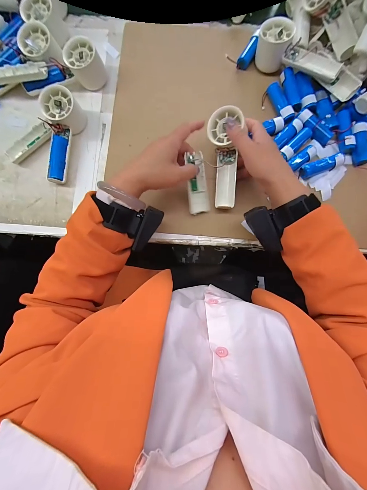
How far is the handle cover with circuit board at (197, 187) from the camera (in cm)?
35.8
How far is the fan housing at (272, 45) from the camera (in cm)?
38.7
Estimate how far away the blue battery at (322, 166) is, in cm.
37.5
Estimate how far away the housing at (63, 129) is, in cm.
37.3
